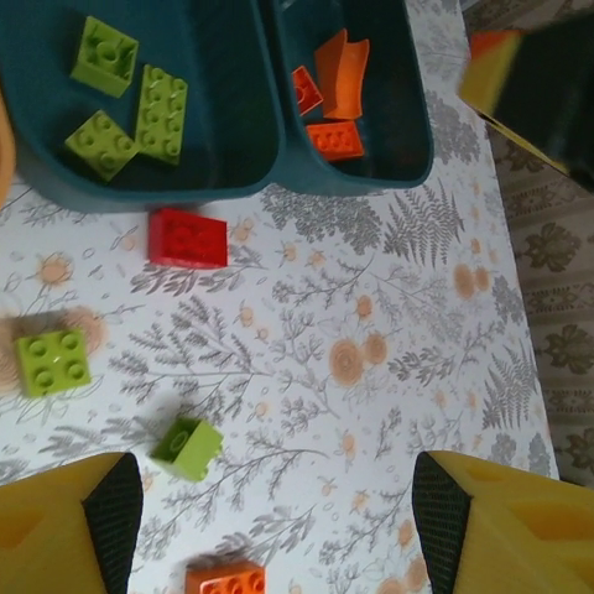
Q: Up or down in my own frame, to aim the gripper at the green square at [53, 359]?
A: Move down.
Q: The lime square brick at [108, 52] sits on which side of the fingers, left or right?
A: Hmm, left.
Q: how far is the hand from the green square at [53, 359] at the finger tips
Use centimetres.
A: Around 19.3 cm to the green square at [53, 359].
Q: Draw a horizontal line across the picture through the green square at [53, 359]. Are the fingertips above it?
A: No.
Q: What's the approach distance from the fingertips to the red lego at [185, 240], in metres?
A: Roughly 0.221 m ahead of the tips.
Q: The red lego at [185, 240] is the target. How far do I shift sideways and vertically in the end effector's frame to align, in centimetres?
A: Move 5.5 cm left and 2.9 cm down.
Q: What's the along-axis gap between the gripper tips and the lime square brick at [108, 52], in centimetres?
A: 26.0 cm more.
